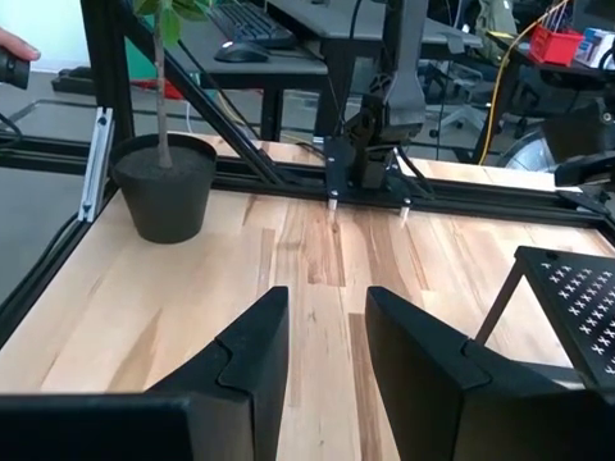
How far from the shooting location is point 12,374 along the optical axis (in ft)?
1.109

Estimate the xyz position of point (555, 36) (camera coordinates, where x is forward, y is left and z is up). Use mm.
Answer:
(2004, -1183, 927)

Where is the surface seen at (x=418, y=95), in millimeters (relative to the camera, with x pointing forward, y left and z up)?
(534, -141, 173)

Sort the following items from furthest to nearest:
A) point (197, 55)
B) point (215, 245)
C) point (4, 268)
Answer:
point (4, 268) → point (197, 55) → point (215, 245)

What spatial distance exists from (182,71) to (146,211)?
0.612 feet

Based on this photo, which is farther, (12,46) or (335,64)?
(335,64)

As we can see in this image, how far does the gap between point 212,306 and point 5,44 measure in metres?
0.289

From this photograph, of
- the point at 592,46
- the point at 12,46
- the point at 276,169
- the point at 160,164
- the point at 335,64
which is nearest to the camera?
the point at 12,46

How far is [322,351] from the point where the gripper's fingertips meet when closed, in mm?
307

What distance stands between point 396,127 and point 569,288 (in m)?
0.301

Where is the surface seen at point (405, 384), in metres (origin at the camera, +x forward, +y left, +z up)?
(0.079, -0.018, -0.029)

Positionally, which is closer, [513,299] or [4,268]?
[513,299]

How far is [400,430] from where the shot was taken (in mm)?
83

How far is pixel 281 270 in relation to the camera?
0.488 metres

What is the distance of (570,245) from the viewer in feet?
1.985

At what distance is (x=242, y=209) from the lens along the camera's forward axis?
58.3cm

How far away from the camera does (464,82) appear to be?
308.8 centimetres

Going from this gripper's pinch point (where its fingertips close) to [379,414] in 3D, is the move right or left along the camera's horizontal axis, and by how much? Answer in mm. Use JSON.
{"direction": "right", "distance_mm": 54}

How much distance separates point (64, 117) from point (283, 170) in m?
2.859

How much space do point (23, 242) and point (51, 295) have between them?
1563 mm

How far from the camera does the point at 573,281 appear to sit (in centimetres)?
31.1

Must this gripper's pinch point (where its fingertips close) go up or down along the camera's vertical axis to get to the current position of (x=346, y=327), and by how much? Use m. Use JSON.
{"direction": "down", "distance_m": 0.081}

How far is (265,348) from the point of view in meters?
0.070

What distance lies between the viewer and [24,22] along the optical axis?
10.754ft

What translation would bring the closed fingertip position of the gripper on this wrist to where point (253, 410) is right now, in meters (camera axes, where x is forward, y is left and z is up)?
(-0.051, 0.015, -0.007)

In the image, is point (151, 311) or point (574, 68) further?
point (574, 68)

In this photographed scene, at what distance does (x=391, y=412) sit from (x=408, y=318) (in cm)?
2.1
